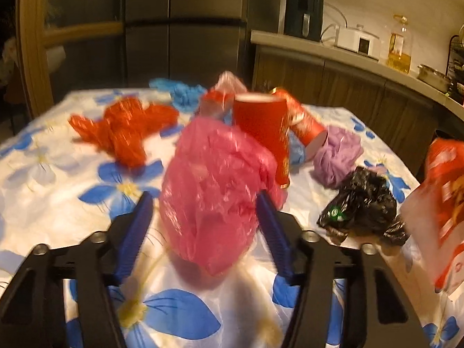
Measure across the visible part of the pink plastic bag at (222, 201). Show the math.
Physical size: about 8.0 cm
Edges: (171, 160), (256, 229)
Apparent size = sqrt((256 - 171)^2 + (229 - 160)^2) = 109 px
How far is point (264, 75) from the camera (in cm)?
92.6
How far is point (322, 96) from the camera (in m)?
0.821
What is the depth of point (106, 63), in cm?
116.4
